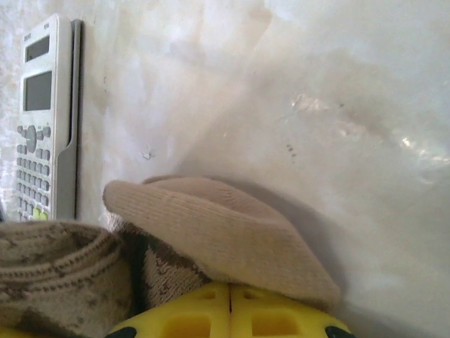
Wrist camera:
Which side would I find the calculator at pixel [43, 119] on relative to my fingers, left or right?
left

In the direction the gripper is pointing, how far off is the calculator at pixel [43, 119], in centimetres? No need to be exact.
12

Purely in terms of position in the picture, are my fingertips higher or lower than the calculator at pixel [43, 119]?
lower

